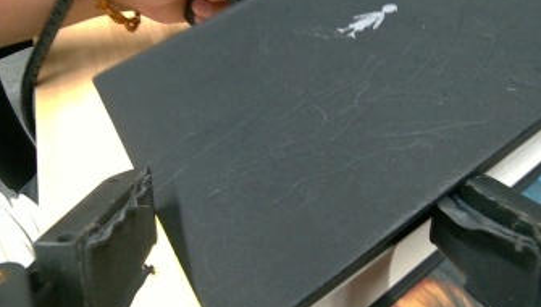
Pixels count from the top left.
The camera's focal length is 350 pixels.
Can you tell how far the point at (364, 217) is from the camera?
86 mm

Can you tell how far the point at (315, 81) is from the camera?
127 mm

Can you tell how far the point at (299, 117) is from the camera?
114 mm

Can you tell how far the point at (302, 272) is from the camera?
81 mm

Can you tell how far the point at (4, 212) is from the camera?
301 mm

